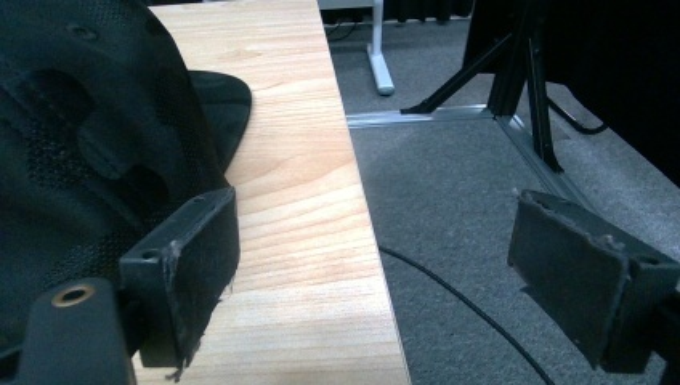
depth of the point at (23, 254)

Approx. 3.9 in

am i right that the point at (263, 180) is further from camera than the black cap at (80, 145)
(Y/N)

Y

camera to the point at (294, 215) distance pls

Approx. 6.7 in

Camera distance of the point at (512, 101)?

Approx. 49.7 in

